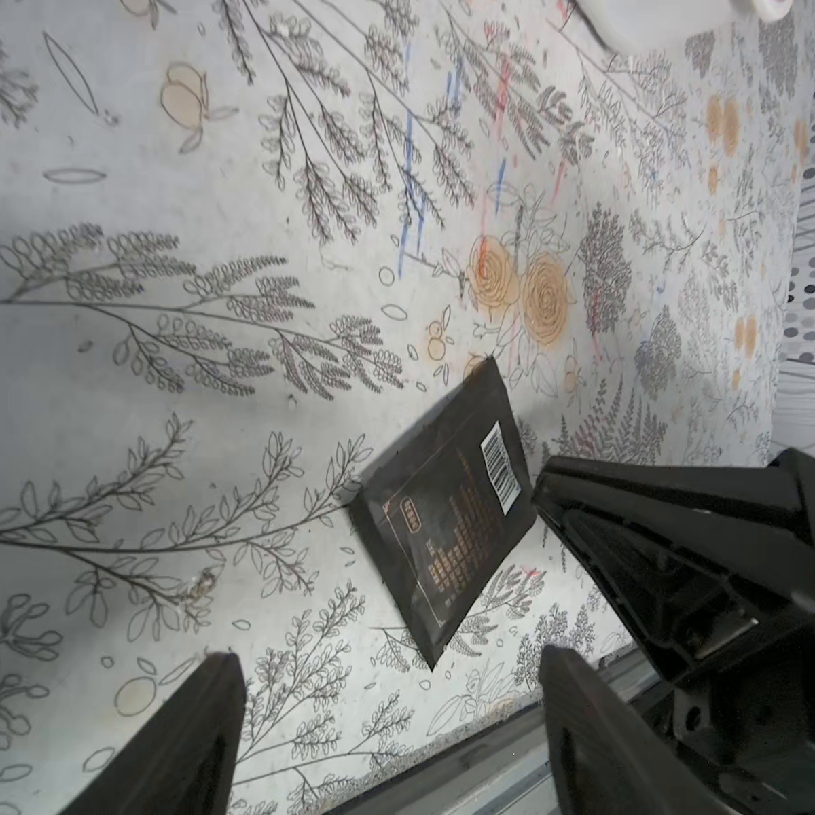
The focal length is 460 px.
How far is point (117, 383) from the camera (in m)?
0.104
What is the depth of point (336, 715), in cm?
15.3
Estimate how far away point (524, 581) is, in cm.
21.9
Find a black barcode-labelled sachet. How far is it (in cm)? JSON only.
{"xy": [504, 482], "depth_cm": 19.7}
